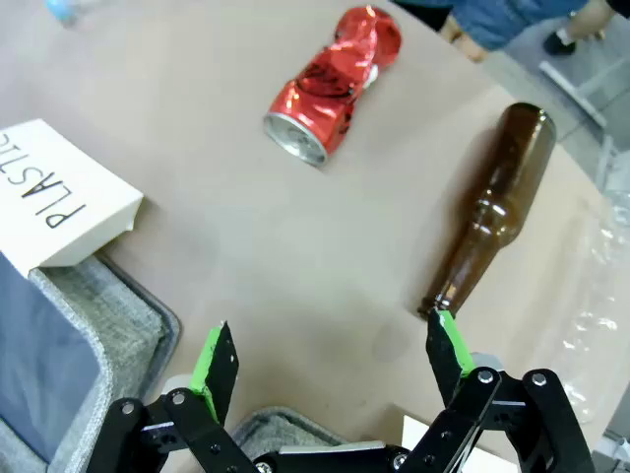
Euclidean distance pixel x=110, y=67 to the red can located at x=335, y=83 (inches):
8
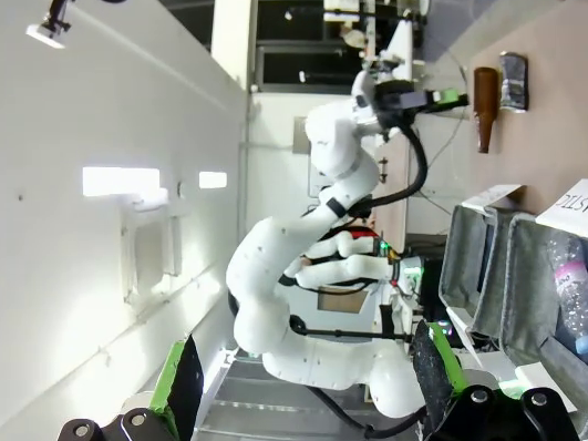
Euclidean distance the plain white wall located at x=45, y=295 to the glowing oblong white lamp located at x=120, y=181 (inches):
40
